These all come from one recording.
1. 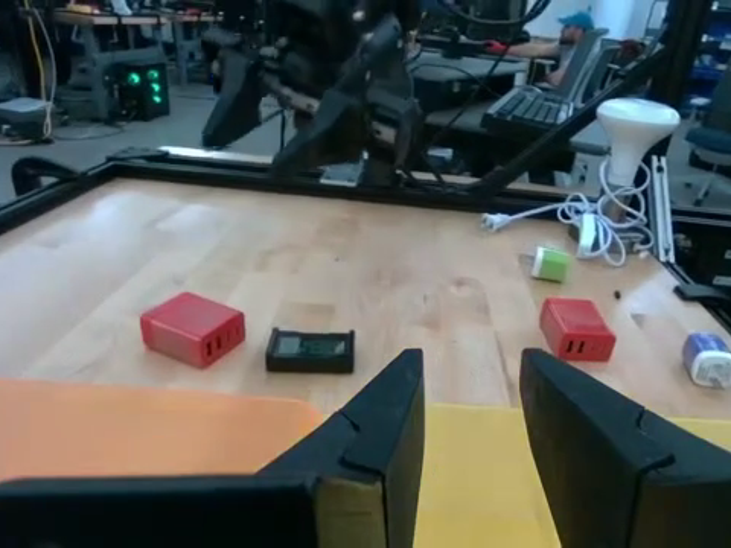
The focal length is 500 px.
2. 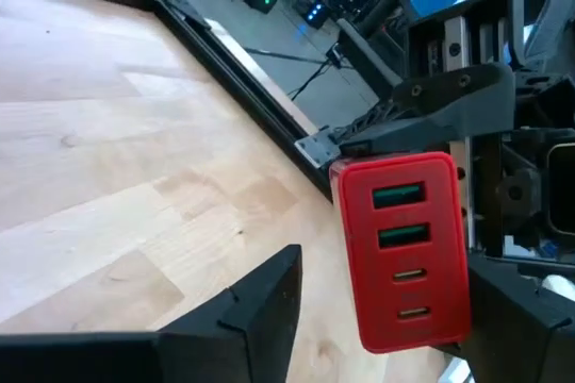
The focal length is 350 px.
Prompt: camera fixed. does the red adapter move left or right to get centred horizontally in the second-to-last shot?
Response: right

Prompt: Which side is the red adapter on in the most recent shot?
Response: right

